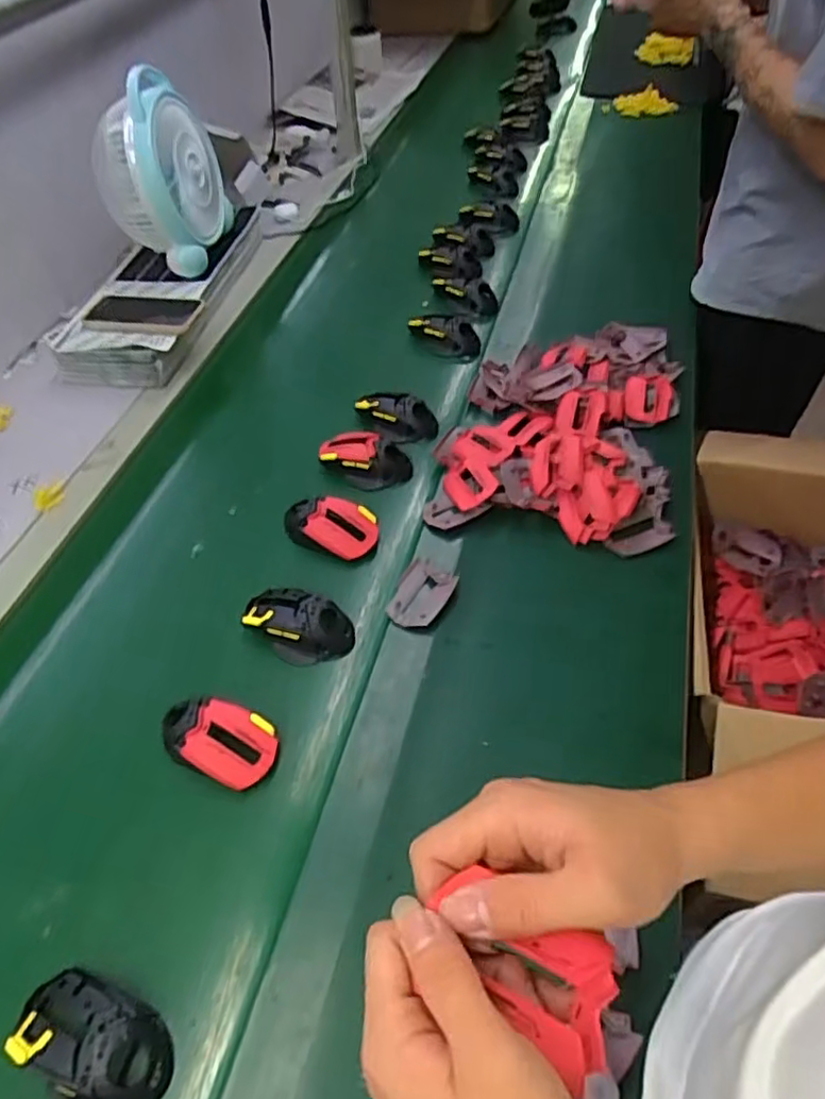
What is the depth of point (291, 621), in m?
0.71
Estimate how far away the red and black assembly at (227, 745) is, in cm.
64.2
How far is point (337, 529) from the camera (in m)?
0.79
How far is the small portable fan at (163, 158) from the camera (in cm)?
106.8
